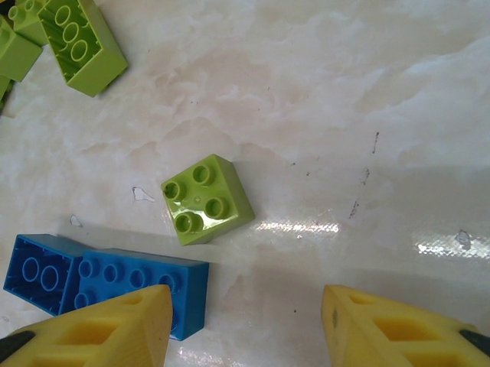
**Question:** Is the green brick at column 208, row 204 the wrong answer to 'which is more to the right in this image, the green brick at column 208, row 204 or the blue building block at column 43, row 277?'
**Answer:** no

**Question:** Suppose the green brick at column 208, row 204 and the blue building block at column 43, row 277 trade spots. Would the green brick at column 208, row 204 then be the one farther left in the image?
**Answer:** yes

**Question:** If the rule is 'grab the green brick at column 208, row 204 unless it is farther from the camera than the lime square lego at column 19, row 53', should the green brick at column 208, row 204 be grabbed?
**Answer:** yes

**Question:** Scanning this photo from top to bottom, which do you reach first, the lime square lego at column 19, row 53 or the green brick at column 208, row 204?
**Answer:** the lime square lego

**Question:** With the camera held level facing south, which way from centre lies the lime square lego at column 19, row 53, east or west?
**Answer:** east

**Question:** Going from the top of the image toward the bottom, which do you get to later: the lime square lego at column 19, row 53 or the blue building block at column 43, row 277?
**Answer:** the blue building block

